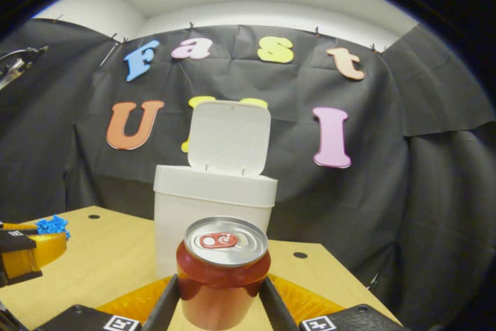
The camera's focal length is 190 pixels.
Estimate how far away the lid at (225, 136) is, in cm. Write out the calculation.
Physical span ≈ 19.4 cm
Opposite edges: (189, 132), (268, 142)
Span in pixels = √((268 - 189)² + (142 - 132)²) = 80 px
Distance = focal length × physical span / span in pixels = 190 × 19.4 / 80 = 46.1 cm
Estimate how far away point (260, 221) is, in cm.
28.6
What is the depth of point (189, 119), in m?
0.80
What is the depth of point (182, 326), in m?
0.26
